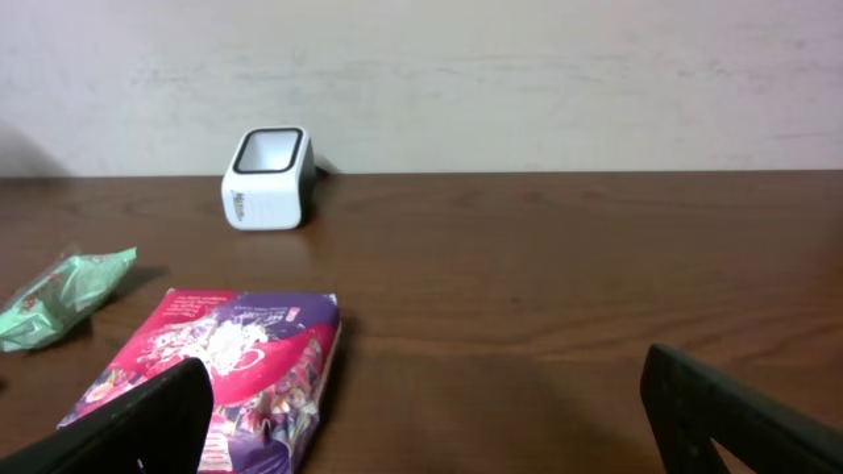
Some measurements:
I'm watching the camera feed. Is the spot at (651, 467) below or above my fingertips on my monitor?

below

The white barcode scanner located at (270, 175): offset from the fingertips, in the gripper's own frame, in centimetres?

left 16.5, down 6.4 and forward 38.2

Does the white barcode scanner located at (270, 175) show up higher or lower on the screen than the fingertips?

higher

